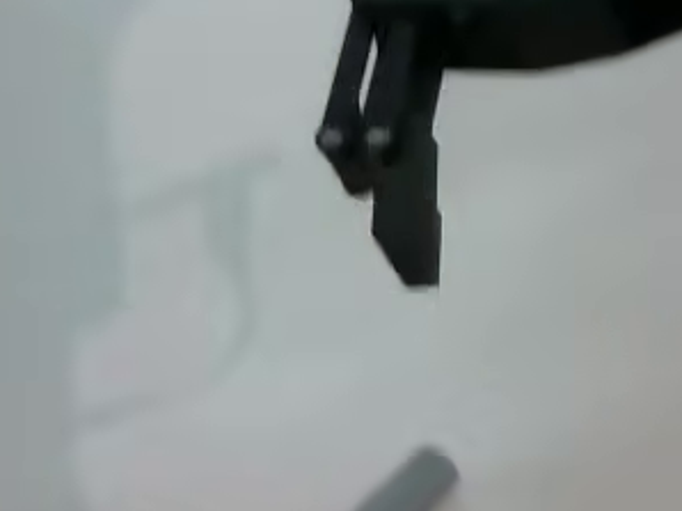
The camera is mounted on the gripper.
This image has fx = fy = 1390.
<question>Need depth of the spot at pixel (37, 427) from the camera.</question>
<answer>About 44.0 centimeters.</answer>
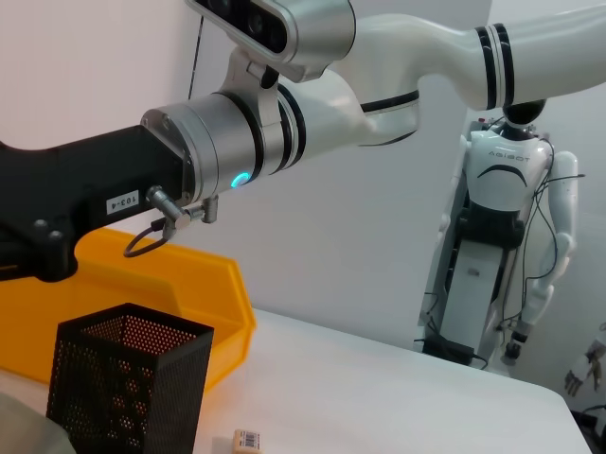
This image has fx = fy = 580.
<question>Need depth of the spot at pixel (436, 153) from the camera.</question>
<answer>About 80.7 centimeters.</answer>
